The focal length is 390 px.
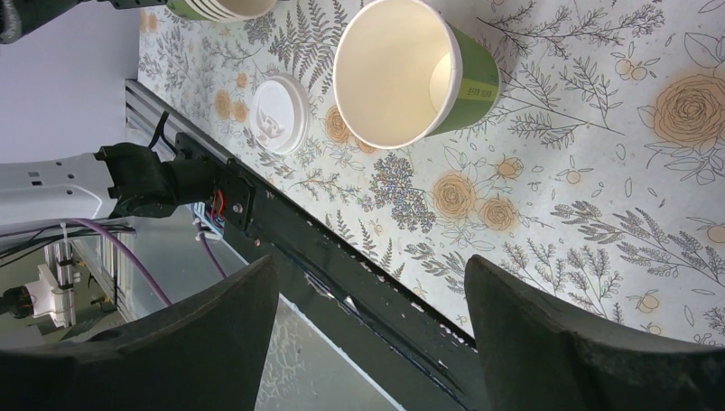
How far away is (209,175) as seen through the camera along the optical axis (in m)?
0.554

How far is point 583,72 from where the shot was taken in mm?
263

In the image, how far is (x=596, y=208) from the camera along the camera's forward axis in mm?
271

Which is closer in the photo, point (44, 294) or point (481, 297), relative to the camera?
point (481, 297)

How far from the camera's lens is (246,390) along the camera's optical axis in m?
0.112

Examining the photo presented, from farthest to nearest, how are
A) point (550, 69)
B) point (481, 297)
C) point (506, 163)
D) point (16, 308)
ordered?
point (16, 308) > point (506, 163) > point (550, 69) > point (481, 297)

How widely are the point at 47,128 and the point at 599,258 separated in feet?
2.702

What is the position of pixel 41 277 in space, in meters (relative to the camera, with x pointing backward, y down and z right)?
(-1.258, 0.231, -1.024)

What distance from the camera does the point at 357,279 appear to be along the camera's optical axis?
43.2 centimetres

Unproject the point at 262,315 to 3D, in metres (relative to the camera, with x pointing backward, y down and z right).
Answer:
(-0.127, 0.036, -0.033)

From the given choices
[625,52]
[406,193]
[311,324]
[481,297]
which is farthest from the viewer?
[311,324]

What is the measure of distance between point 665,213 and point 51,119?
2.789 ft

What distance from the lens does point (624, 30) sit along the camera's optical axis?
24.5 centimetres

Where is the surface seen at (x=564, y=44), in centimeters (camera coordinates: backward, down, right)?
(-26.8, -11.2, 14.1)

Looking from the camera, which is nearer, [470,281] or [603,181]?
[470,281]

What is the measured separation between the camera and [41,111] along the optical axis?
2.139 feet

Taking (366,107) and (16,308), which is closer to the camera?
(366,107)

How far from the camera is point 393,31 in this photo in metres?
0.256

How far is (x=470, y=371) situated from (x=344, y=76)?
0.929 ft

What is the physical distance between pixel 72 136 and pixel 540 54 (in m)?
0.770

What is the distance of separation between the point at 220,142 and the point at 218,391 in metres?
0.511

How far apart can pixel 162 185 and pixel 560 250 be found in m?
0.446

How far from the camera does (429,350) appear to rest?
1.261ft
